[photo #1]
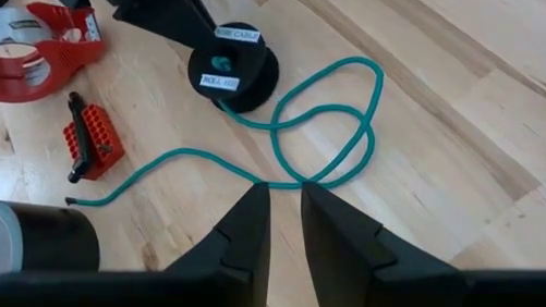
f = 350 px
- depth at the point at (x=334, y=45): 11.2 in
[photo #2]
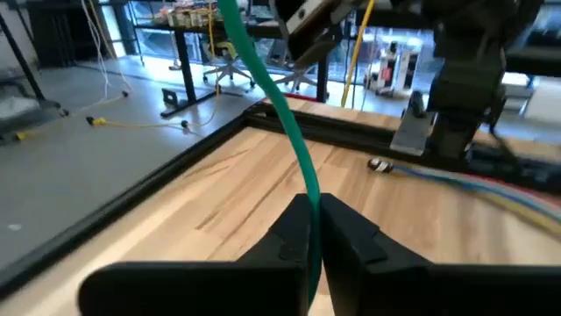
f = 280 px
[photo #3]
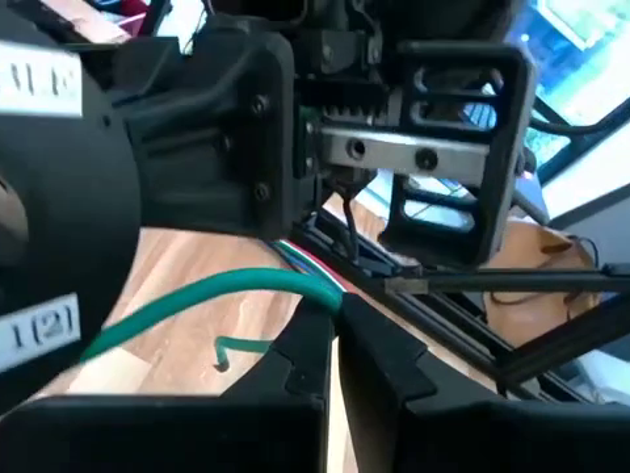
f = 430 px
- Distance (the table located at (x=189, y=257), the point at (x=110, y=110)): 13.0 in
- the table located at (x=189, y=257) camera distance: 15.5 in
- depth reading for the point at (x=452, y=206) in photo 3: 4.7 in
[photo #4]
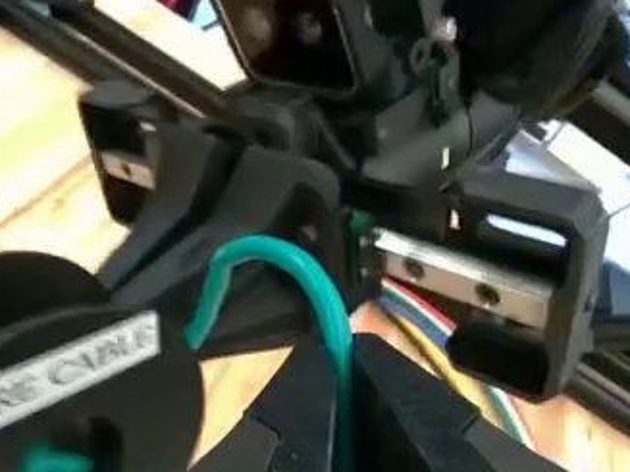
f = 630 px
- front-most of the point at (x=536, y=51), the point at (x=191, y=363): The point at (x=191, y=363)
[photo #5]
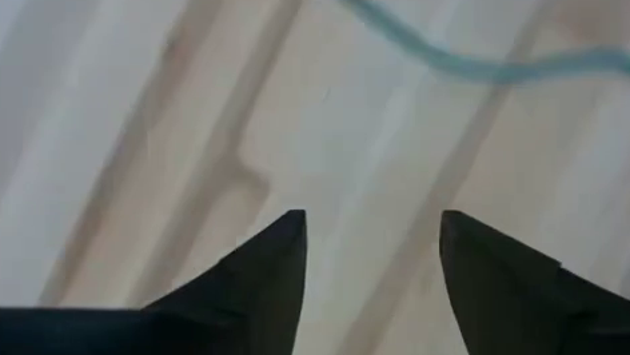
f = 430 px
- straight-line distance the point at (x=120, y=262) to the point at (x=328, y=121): 5.4 in
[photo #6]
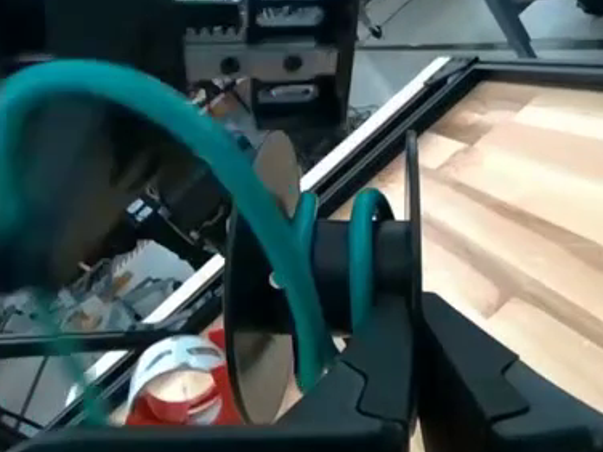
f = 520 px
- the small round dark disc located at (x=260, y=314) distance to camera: 4.7 in
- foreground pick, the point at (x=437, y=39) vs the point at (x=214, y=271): The point at (x=214, y=271)
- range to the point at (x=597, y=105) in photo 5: 8.6 in
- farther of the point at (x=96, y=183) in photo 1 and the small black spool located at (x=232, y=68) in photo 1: The point at (x=96, y=183) in photo 1
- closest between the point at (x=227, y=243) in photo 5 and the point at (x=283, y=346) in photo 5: The point at (x=283, y=346) in photo 5
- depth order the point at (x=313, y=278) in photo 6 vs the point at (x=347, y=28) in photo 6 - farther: The point at (x=347, y=28) in photo 6
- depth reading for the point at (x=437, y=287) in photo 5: 9.0 in
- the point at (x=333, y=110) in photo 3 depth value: 5.1 in
